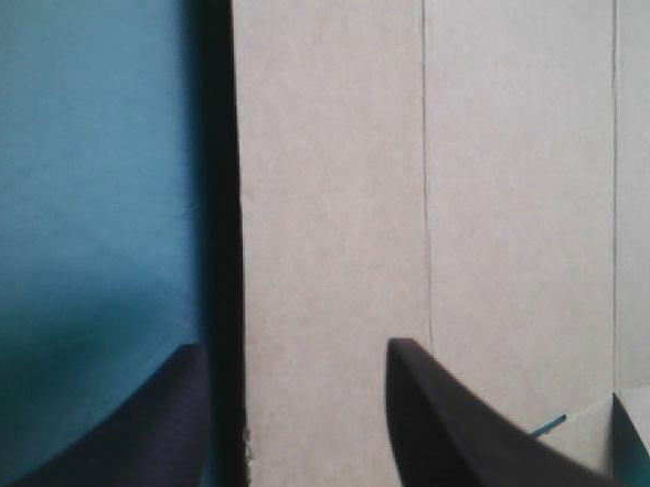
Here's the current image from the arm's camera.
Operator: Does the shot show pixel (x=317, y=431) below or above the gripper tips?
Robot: below
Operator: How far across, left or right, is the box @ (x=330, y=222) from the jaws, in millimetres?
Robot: right 11 millimetres
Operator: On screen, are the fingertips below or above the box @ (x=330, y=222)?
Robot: below
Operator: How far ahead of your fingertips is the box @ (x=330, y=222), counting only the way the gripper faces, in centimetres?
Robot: around 6.7 centimetres
